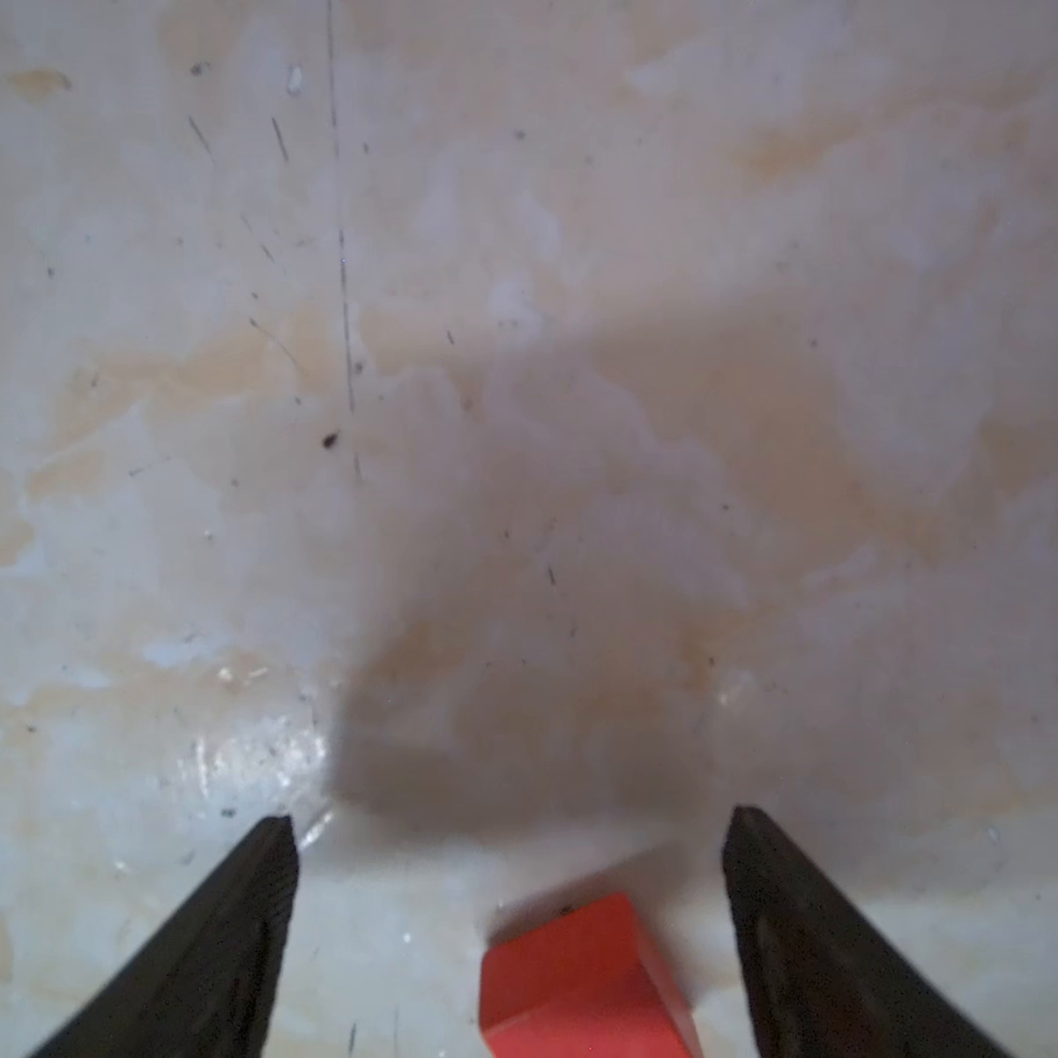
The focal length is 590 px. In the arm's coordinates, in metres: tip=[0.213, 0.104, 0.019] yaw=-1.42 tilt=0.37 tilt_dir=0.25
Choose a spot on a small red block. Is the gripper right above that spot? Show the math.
Small red block: pixel (584, 980)
Going straight down, the gripper lands at: (506, 807)
Gap right in the image ≈ 0.014 m
Gap up in the image ≈ -0.022 m
Image right, in the arm's axes = (cos(yaw), sin(yaw)) = (cos(-1.42), sin(-1.42)) = (0.150, -0.989)
Image up, in the arm's axes = (-sin(yaw), cos(yaw)) = (0.989, 0.150)
Move = gap right × image right + gap up × image up = 0.014 × (0.150, -0.989) + (-0.022) × (0.989, 0.150) = (-0.020, -0.017) m
New position = tip + move = (0.213, 0.104) + (-0.020, -0.017) = (0.193, 0.087) m
Distance to move = √((-0.020)² + (-0.017)²) = 0.026 m
Lined up (within 0.02 m)? 0.026 ≥ 0.02, so no
